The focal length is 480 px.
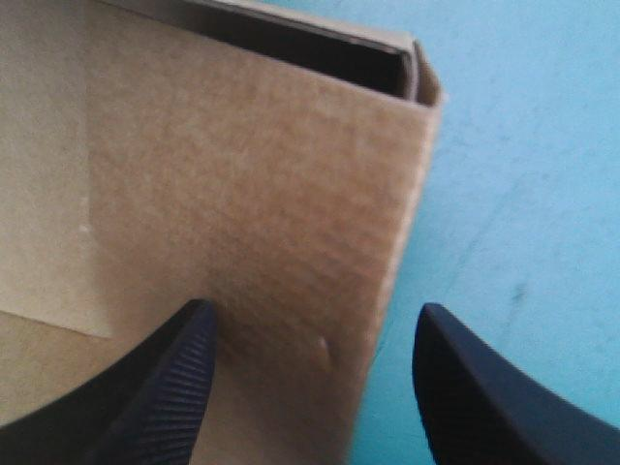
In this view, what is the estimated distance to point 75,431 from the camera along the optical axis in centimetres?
6.5

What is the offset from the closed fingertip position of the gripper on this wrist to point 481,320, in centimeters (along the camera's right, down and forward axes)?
(8.3, 2.2, 11.3)

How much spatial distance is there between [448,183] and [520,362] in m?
0.09

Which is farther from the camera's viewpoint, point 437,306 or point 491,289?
point 491,289

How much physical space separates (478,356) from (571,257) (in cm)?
16.7

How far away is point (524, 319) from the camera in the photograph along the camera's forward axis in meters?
0.23

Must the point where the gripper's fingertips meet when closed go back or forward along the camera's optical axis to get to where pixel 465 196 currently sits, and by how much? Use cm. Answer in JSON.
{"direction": "forward", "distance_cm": 11.1}

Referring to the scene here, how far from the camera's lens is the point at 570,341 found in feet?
0.76

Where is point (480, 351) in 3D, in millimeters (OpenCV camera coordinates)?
(34, 28, 95)

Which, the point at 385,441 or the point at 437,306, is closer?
the point at 437,306

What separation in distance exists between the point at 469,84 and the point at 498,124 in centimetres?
2.4

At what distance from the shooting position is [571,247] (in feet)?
0.76

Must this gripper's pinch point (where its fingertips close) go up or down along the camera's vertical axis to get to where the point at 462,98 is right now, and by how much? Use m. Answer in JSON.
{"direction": "up", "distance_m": 0.086}

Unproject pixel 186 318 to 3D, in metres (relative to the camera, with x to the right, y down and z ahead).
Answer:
(-0.027, 0.024, 0.105)

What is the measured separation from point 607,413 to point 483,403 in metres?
0.20

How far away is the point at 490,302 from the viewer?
235mm

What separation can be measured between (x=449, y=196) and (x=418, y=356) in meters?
0.13

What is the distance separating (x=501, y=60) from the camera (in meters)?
0.23

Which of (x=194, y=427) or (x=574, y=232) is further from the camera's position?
(x=574, y=232)

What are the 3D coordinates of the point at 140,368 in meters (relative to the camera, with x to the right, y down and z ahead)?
(-0.030, 0.028, 0.085)

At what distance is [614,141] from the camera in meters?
0.23

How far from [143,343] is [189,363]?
0.034 feet

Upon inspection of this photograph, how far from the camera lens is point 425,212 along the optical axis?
0.773 feet

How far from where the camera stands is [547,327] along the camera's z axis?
23.3 centimetres

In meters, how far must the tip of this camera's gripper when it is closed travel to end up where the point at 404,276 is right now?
0.12
